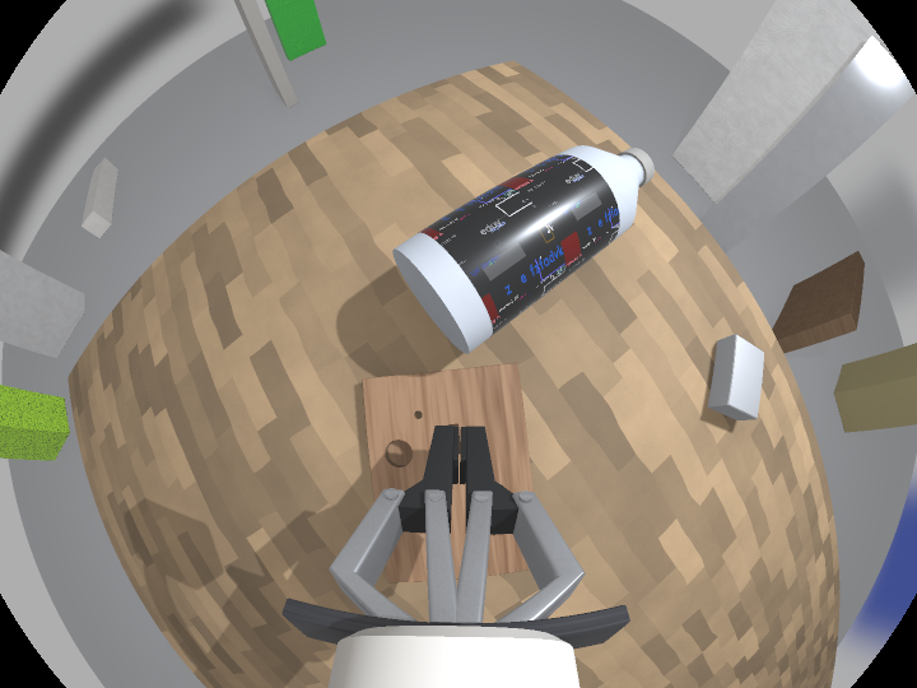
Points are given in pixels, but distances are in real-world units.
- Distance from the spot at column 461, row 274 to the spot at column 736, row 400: 20.8 cm
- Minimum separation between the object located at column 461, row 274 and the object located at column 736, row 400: 11.5 cm
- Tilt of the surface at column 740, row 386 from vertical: 90°
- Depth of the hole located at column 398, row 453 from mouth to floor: 0.9 cm
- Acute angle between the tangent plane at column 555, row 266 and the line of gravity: 30°
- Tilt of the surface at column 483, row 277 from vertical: 63°
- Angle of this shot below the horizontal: 77°
